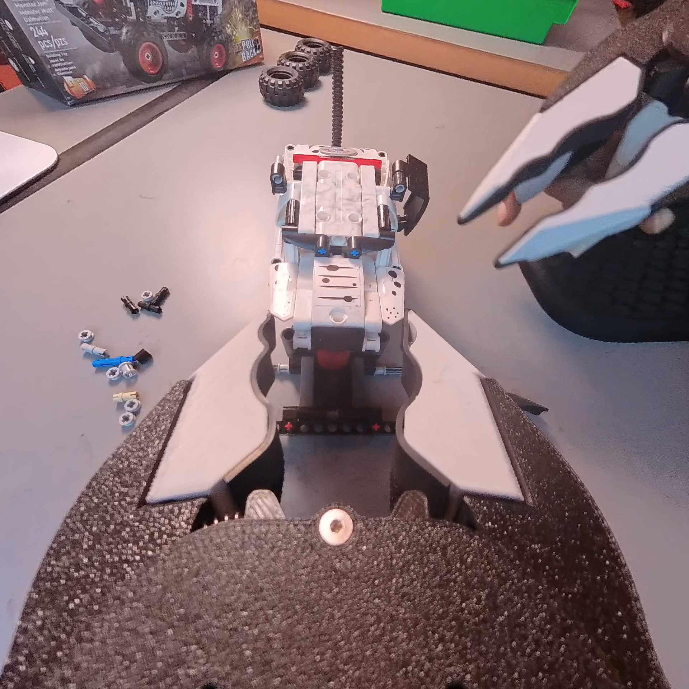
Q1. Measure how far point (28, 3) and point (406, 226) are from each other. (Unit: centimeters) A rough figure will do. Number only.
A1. 42

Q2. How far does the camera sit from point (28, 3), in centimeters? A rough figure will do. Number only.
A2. 27

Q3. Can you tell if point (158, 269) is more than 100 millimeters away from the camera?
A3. yep

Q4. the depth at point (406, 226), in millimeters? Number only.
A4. 175

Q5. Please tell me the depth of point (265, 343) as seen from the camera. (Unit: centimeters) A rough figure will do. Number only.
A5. 11

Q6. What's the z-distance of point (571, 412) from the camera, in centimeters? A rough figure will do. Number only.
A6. 20

